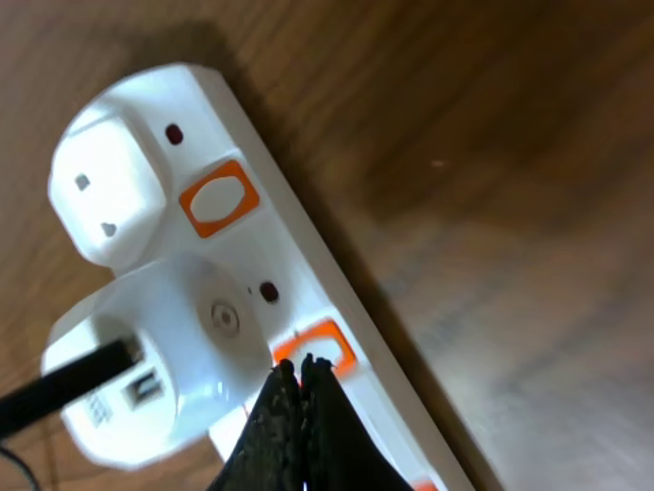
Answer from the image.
Measured from the camera, pixel column 27, row 248 is 20.0 centimeters away.
Pixel column 369, row 340 has a depth from the camera of 13.6 centimeters.
Along the camera's viewing axis, pixel column 254, row 328 is 11.8 centimeters out.
